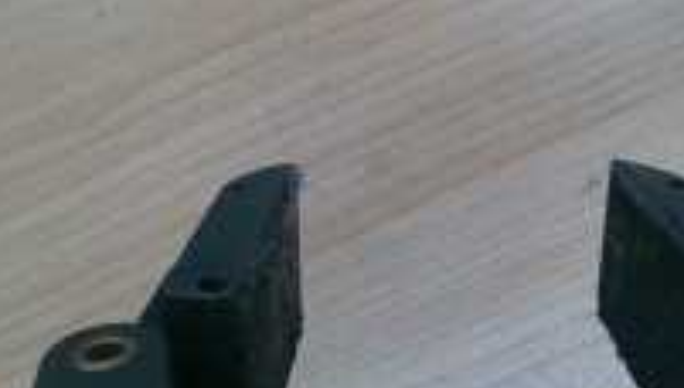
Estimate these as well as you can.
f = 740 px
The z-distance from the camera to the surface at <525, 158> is 17.9 centimeters.
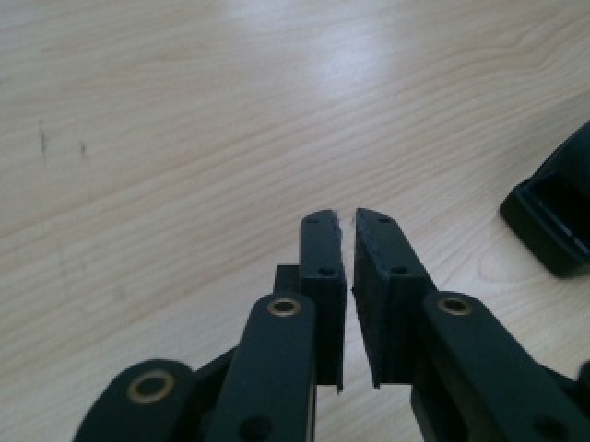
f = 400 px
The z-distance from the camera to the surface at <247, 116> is 24.3 centimeters.
